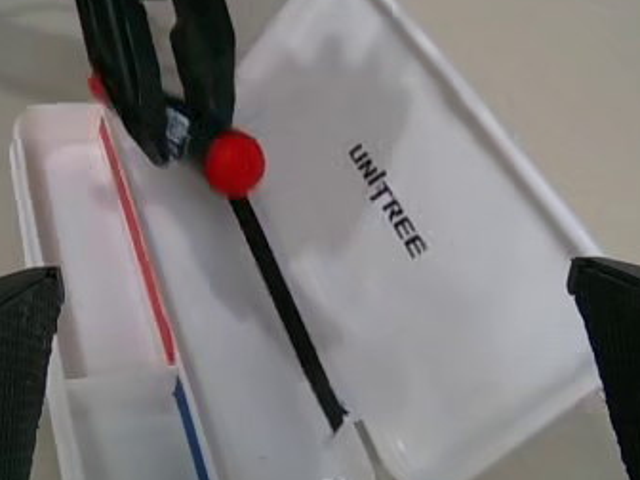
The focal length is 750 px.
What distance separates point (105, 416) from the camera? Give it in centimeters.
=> I'd say 23 cm.
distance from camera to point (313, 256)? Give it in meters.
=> I'd estimate 0.28 m.
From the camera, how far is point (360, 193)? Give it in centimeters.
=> Close to 27 cm.
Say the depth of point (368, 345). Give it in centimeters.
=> 26 cm or so.
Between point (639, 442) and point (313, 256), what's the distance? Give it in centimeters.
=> Somewhere around 20 cm.
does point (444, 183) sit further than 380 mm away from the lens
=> nope
